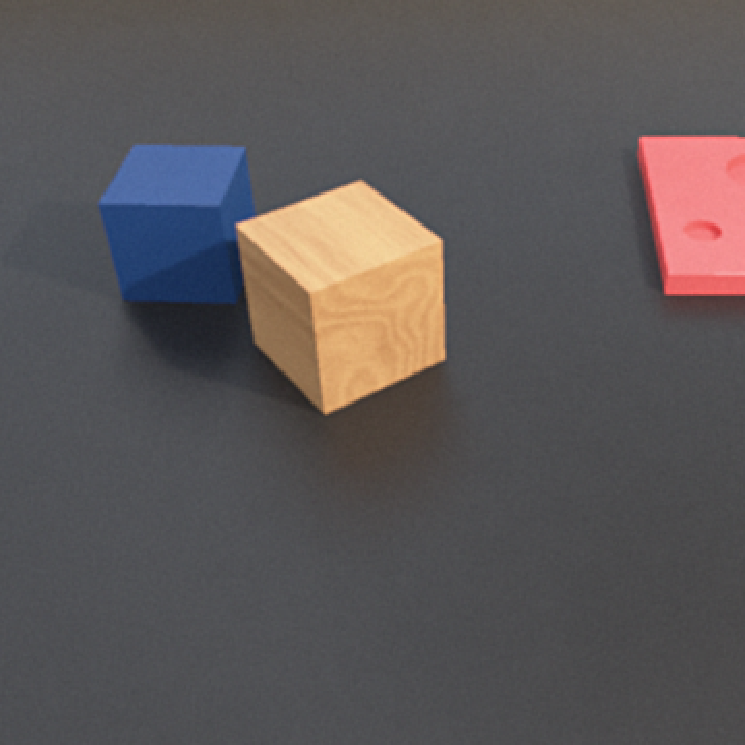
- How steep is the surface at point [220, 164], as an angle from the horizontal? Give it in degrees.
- about 0°
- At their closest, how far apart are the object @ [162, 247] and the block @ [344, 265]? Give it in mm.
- about 28 millimetres
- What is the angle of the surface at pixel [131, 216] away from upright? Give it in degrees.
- about 0°
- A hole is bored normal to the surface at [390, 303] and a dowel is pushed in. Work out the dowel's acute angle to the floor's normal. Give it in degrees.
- about 90°
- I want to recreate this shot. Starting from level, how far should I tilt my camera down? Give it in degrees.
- about 39°
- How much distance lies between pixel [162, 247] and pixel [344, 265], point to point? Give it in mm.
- about 102 millimetres
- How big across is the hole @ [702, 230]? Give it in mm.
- about 17 millimetres
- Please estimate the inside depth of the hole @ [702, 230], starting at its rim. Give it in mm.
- about 4 millimetres
